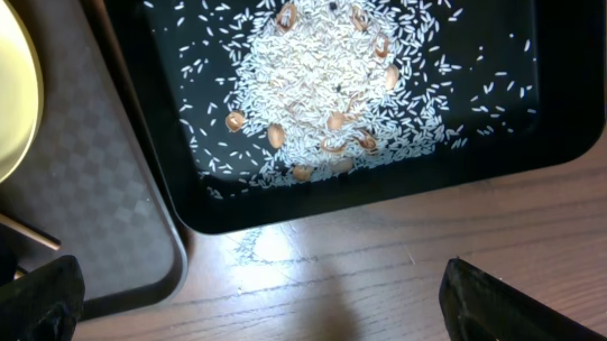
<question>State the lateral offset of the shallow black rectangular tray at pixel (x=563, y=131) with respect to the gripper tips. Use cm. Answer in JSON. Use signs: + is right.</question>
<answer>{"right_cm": 20.0}</answer>
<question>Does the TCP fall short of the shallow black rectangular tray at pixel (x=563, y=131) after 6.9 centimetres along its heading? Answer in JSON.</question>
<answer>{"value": true}</answer>
